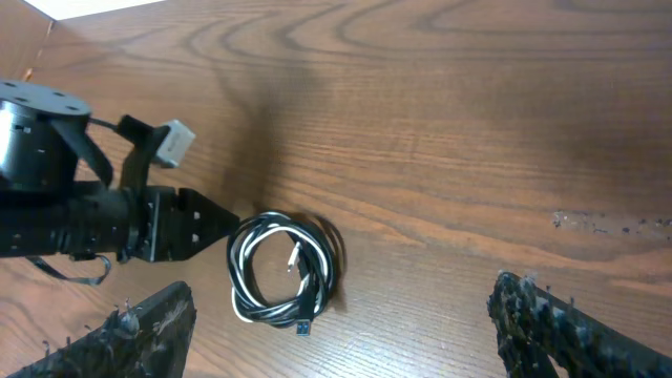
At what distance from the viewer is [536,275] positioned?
0.275 m

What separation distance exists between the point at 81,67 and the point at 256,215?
1.964 ft

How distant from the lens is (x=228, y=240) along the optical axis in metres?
0.390

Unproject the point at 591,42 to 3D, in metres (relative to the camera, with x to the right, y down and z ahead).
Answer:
(0.233, -0.131, 0.304)

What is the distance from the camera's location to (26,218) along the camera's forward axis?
0.239 metres

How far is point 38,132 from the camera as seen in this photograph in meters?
0.225

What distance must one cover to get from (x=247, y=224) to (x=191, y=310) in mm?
297

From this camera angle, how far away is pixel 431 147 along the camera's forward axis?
340 millimetres

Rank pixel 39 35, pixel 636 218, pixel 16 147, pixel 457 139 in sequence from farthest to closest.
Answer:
1. pixel 39 35
2. pixel 457 139
3. pixel 636 218
4. pixel 16 147

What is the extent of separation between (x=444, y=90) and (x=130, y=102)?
1.711 feet

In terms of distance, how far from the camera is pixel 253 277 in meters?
0.386

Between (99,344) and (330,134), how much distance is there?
348 millimetres

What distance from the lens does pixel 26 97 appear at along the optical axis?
22.8 centimetres

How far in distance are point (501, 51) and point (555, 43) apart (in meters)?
0.046

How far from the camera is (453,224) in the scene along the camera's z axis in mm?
312

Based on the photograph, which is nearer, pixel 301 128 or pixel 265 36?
pixel 301 128

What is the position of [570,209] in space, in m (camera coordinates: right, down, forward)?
(0.195, 0.018, 0.277)

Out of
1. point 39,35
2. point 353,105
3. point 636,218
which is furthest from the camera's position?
point 39,35

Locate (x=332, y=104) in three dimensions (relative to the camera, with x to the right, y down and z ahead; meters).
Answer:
(0.000, -0.099, 0.405)

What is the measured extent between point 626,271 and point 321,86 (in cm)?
34.1

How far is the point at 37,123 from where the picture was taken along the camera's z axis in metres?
0.223

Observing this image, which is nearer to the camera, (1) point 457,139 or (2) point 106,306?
(1) point 457,139

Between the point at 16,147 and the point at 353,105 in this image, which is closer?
the point at 16,147
